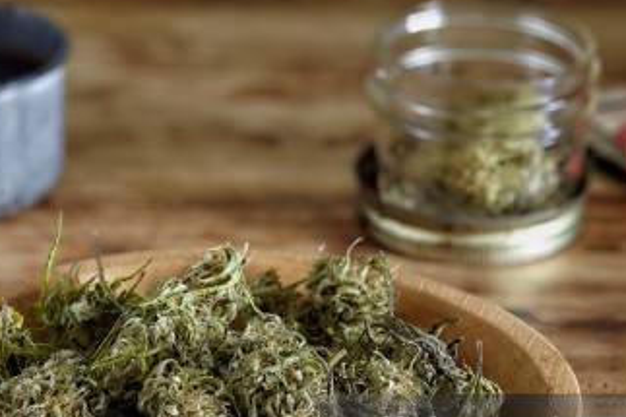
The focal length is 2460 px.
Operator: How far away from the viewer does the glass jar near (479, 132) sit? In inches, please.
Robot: 32.5 inches.
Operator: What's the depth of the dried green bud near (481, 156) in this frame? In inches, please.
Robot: 32.3 inches.
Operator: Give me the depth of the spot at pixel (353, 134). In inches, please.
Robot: 36.3 inches.
